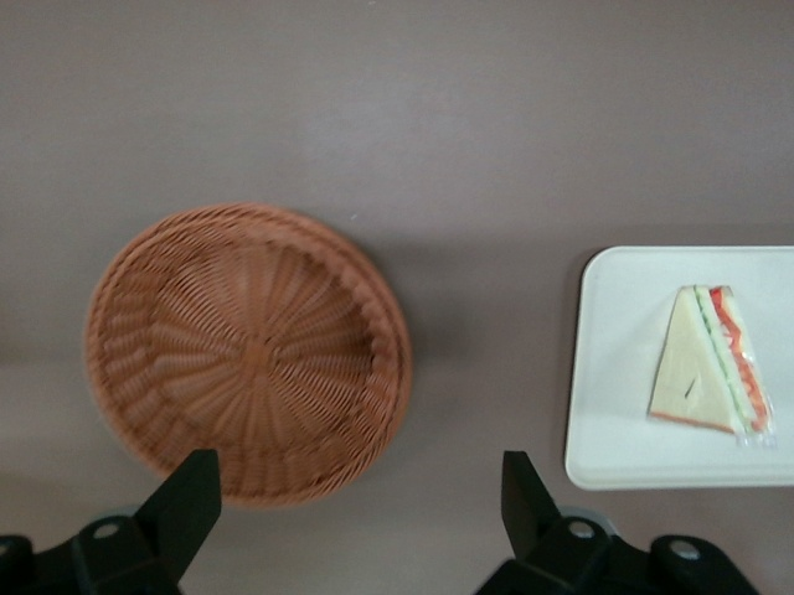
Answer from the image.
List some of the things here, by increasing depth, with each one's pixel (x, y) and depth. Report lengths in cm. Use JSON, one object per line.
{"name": "brown wicker basket", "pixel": [259, 335], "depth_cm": 47.3}
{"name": "white tray", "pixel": [627, 294], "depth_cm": 47.9}
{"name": "sandwich", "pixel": [707, 377], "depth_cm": 49.5}

